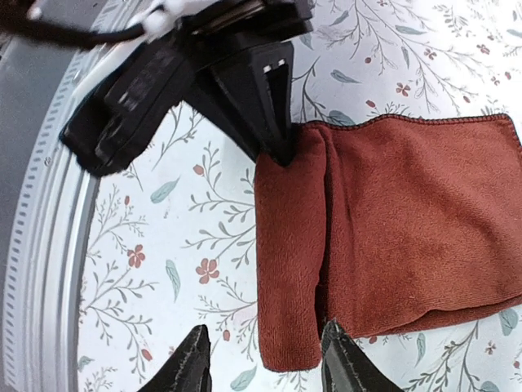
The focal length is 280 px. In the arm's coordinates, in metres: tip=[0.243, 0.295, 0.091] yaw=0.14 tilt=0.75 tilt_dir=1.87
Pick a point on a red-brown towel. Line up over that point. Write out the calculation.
Red-brown towel: at (390, 224)
Where the gripper would land: (277, 320)
Offset right in the picture ≈ 0.072 m
Offset up in the picture ≈ 0.051 m
Picture right, in the arm's axes = (cos(yaw), sin(yaw)) = (cos(0.14), sin(0.14)) = (0.990, 0.140)
Picture up, in the arm's axes = (-sin(yaw), cos(yaw)) = (-0.140, 0.990)
Move = offset right × picture right + offset up × picture up = 0.072 × (0.990, 0.140) + 0.051 × (-0.140, 0.990) = (0.064, 0.061) m
Goal = tip + move = (0.243, 0.295) + (0.064, 0.061) = (0.307, 0.356) m
Distance to move = √(0.064² + 0.061²) = 0.088 m
Already lined up (within 0.02 m)? 0.088 ≥ 0.02, so no
